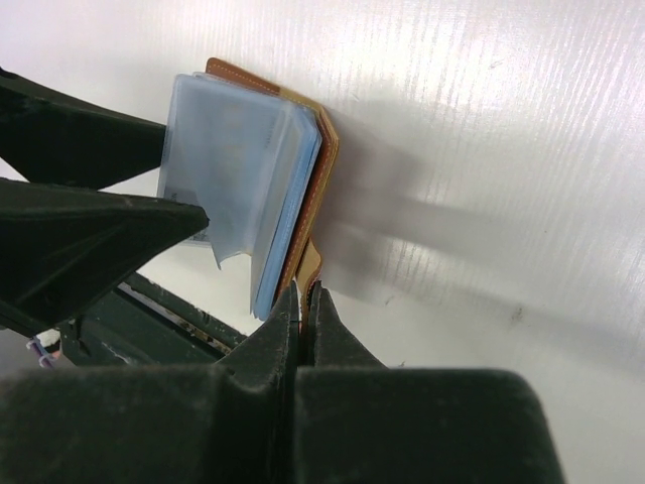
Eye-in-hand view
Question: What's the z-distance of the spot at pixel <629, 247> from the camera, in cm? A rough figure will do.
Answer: 15

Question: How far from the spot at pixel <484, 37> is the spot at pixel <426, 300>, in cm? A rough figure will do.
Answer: 12

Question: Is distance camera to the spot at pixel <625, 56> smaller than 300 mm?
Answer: yep

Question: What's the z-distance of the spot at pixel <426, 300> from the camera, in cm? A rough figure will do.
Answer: 20

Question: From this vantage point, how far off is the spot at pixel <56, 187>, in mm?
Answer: 144

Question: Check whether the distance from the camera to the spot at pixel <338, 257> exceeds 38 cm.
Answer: nope

